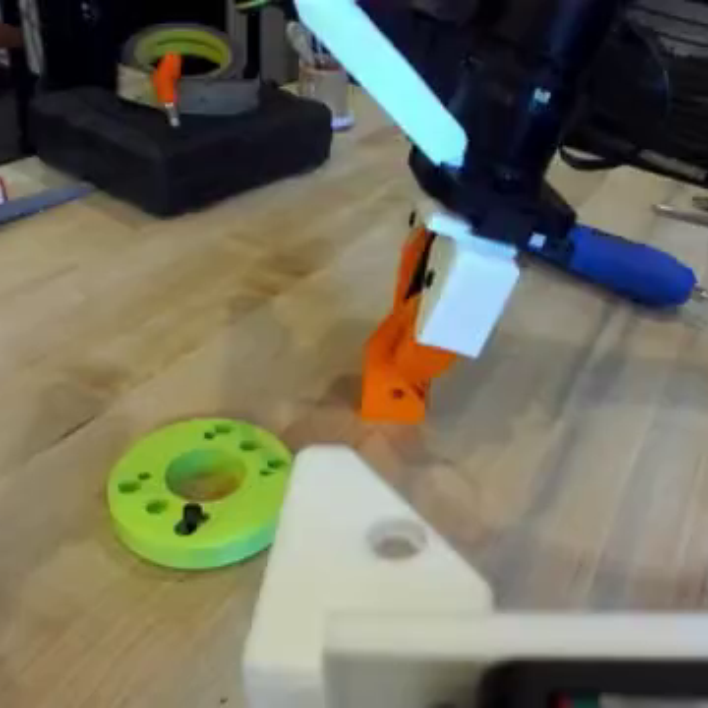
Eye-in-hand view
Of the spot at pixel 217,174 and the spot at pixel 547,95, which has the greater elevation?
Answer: The spot at pixel 547,95 is higher.
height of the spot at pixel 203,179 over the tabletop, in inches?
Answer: It's 1.1 in up.
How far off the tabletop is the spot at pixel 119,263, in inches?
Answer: Its height is 0.0 in.
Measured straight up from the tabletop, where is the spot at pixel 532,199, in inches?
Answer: Its height is 6.4 in.
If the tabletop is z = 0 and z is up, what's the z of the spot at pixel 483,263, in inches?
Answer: It's 5.2 in up.
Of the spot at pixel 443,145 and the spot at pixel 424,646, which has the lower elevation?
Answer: It's the spot at pixel 443,145.
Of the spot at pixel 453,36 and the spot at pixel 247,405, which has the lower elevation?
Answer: It's the spot at pixel 247,405.
